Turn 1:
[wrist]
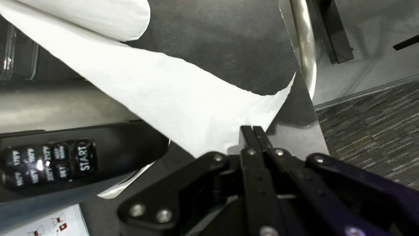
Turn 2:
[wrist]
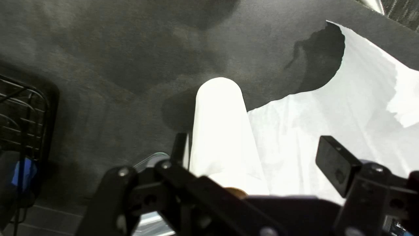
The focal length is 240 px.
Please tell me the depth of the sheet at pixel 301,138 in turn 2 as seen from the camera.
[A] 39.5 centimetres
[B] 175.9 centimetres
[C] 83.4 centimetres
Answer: A
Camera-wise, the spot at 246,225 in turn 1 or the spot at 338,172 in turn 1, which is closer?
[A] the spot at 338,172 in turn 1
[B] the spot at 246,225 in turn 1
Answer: B
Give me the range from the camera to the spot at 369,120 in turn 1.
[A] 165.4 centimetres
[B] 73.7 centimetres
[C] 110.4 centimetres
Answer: C
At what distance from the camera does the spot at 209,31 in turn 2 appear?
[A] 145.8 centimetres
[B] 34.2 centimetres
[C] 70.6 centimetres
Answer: B
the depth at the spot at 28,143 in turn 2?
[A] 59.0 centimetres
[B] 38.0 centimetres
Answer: B
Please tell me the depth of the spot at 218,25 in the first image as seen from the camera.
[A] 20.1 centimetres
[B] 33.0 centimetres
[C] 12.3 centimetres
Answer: B
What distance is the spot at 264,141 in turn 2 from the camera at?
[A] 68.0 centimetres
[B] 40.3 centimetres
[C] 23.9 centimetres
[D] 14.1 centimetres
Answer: B
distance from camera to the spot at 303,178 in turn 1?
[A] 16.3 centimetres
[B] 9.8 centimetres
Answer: B
